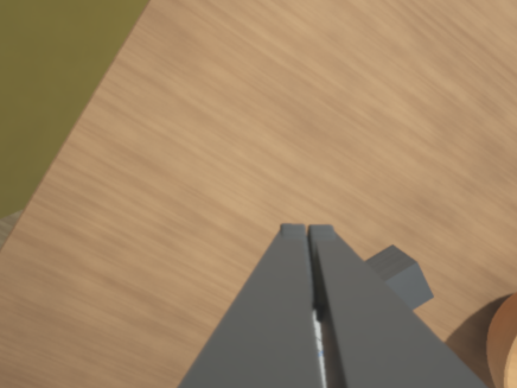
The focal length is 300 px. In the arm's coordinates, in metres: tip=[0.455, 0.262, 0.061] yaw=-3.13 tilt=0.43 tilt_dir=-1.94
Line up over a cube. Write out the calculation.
Cube: at (402, 275)
Where the gripper would land: (256, 167)
Gap right in the picture: about 0.102 m
Gap up in the picture: about -0.073 m
Picture right, in the arm's axes = (cos(yaw), sin(yaw)) = (cos(-3.13), sin(-3.13)) = (-1.000, -0.012)
Picture up, in the arm's axes = (-sin(yaw), cos(yaw)) = (0.012, -1.000)
Move = gap right * picture right + gap up * picture up = 0.102 * (-1.000, -0.012) + (-0.073) * (0.012, -1.000) = (-0.103, 0.072) m
Goal = tip + move = (0.455, 0.262) + (-0.103, 0.072) = (0.352, 0.334) m
Length of the move = sqrt((-0.103)^2 + 0.072^2) = 0.126 m
Lined up before moving (within 0.02 m)? 0.126 >= 0.02, so no
